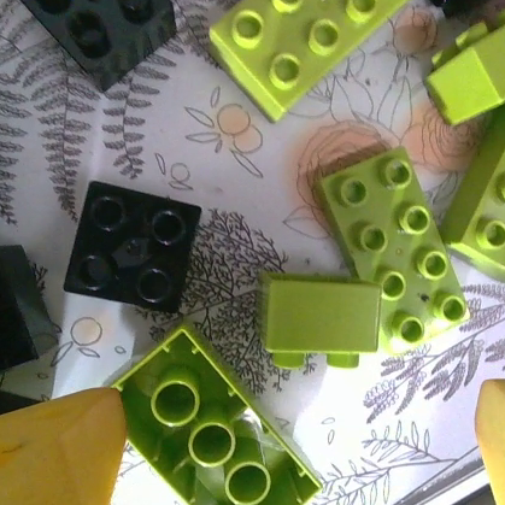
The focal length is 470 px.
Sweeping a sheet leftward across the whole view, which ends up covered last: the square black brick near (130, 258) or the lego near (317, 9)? the square black brick
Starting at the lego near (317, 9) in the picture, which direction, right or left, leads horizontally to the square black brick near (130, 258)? left
